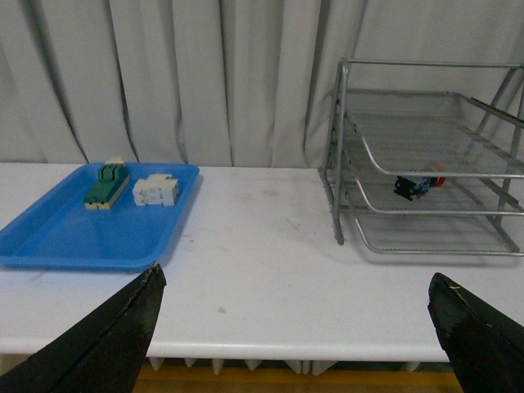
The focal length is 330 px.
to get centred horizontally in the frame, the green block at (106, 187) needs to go right.
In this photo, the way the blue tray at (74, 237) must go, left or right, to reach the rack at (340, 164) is right.
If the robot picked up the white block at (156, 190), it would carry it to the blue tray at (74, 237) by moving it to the left in the frame.
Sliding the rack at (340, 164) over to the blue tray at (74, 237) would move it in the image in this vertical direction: down.
